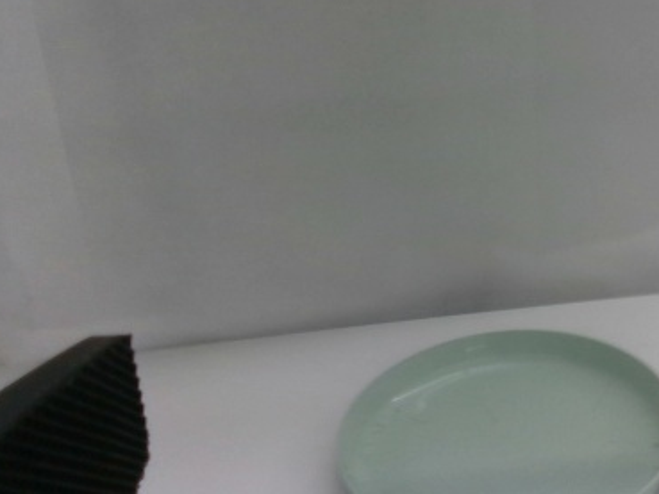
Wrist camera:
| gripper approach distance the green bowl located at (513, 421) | 28.8 cm |
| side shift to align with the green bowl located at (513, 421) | right 3.2 cm |
